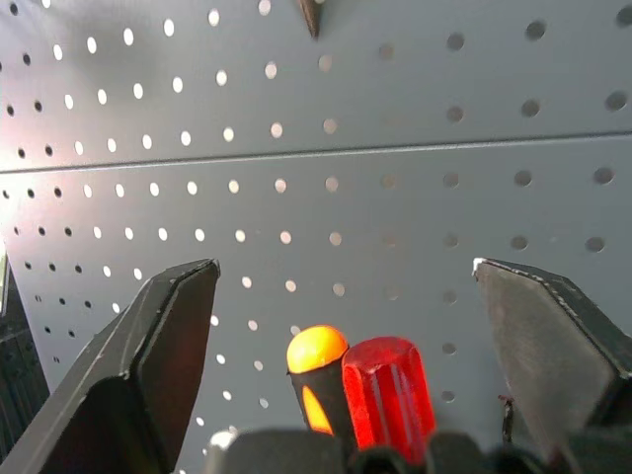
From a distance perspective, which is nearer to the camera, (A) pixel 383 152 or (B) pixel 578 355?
(B) pixel 578 355

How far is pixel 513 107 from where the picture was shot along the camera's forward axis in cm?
15.0

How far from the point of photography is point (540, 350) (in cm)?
7.7

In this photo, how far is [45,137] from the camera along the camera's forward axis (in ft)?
0.768

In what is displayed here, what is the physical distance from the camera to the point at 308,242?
19.5cm

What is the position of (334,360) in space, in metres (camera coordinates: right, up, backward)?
(0.006, -0.038, -0.121)

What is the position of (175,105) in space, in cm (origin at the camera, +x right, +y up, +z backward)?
(-7.2, 6.9, -19.7)

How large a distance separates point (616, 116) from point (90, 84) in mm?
248

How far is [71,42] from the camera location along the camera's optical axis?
8.22 inches

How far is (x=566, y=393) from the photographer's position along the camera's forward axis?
69 mm

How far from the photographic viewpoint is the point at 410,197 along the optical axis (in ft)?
0.567

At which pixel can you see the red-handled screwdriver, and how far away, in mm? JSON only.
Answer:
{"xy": [387, 392], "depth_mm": 111}

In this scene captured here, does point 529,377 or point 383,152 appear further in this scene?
point 383,152

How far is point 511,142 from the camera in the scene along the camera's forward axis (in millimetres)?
154

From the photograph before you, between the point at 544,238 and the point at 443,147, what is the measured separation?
0.055 m

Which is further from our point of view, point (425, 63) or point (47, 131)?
point (47, 131)

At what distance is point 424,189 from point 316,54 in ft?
0.247

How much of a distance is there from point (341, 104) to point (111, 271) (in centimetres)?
17.8
